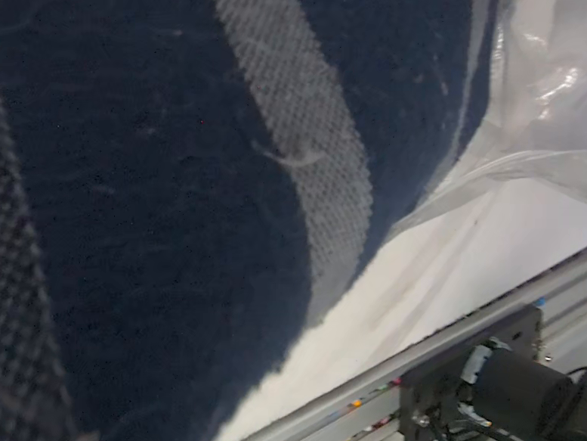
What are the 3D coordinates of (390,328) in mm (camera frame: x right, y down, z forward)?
(69, 80, 471)

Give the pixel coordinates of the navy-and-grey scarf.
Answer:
(143, 152)

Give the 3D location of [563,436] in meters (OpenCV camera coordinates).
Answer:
(0.184, 0.146, 0.483)

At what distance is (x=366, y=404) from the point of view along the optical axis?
472 millimetres

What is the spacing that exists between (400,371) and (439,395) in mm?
56

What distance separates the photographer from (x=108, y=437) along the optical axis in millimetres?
72

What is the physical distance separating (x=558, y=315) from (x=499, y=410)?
17.7 cm

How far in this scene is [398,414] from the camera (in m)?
0.509

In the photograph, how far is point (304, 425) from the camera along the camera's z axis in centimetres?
42.4

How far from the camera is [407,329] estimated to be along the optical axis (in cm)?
48.6

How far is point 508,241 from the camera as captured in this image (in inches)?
22.34

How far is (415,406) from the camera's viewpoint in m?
0.510

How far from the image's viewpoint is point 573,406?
1.623 ft
